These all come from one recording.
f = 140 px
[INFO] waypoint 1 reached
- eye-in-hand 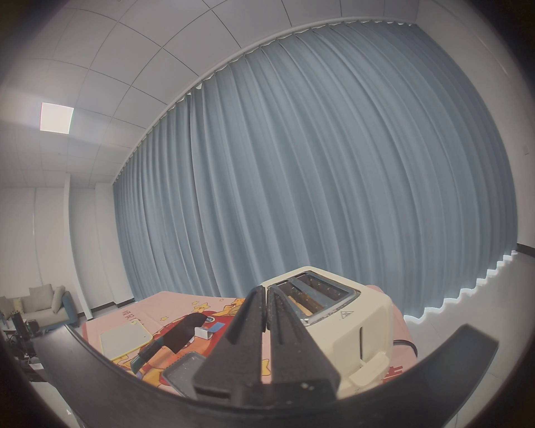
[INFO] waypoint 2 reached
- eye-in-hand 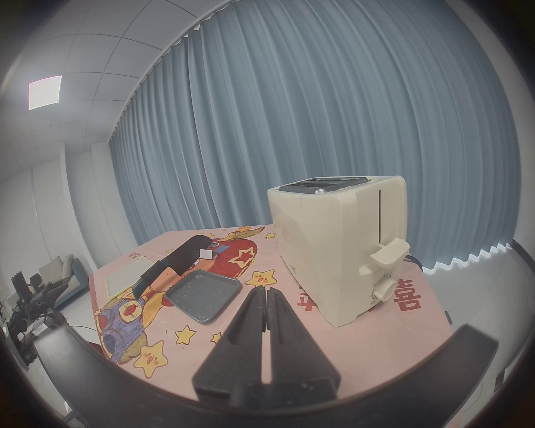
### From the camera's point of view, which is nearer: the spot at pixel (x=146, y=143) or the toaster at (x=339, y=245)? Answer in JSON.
{"answer": "toaster at (x=339, y=245)"}

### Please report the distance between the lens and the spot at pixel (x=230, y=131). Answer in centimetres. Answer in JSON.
{"answer_cm": 103.2}

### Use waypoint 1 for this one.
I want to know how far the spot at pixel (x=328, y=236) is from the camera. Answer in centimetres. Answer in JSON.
{"answer_cm": 85.5}

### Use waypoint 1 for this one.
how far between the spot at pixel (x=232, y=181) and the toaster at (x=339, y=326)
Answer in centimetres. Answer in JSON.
{"answer_cm": 109.1}

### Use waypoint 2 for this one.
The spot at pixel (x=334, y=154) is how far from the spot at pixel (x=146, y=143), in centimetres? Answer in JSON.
{"answer_cm": 218.7}

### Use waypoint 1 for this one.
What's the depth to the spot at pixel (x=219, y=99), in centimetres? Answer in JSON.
{"answer_cm": 114.5}

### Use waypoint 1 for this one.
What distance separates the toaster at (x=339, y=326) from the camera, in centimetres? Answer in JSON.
{"answer_cm": 11.1}

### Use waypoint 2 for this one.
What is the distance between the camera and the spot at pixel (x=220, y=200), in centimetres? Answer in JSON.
{"answer_cm": 121.3}

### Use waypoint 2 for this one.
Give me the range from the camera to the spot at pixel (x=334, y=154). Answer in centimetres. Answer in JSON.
{"answer_cm": 77.7}

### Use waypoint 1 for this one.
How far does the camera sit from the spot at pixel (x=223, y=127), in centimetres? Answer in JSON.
{"answer_cm": 110.6}

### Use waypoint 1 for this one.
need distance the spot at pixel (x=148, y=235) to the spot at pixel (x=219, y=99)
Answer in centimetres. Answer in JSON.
{"answer_cm": 193.8}

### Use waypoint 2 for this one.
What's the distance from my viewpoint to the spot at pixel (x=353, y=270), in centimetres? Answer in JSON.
{"answer_cm": 11.8}

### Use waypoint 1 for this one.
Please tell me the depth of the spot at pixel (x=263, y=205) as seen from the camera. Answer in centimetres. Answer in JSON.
{"answer_cm": 100.7}

